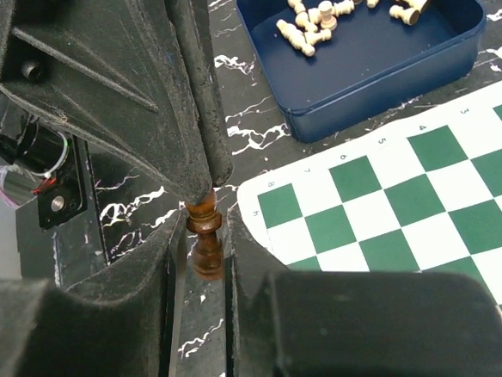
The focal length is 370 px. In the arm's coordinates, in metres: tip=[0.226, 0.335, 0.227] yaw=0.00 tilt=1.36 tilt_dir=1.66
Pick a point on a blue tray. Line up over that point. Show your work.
Blue tray: at (388, 45)
Where the gripper would land: (203, 218)
Gap right in the picture ≈ 0.114 m
Gap up in the picture ≈ 0.237 m
Picture right, in the arm's axes = (cos(yaw), sin(yaw)) = (cos(0.00), sin(0.00)) = (1.000, 0.000)
Picture up, in the arm's axes = (-sin(yaw), cos(yaw)) = (0.000, 1.000)
Move = gap right × picture right + gap up × picture up = 0.114 × (1.000, 0.000) + 0.237 × (0.000, 1.000) = (0.114, 0.237) m
Target = tip + move = (0.226, 0.335) + (0.114, 0.237) = (0.340, 0.572) m
Length of the move = √(0.114² + 0.237²) = 0.263 m
Lined up before moving (within 0.02 m)? 0.263 ≥ 0.02, so no
